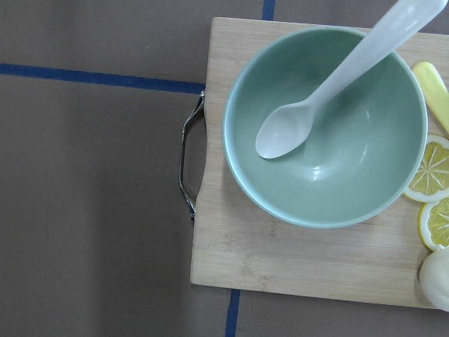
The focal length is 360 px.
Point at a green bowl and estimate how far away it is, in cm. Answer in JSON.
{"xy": [357, 161], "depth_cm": 28.6}
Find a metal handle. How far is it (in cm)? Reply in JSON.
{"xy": [197, 113], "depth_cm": 33.2}
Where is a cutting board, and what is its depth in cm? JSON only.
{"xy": [367, 261], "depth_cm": 32.5}
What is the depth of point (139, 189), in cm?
34.1
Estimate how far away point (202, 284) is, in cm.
33.4
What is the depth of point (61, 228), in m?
0.346
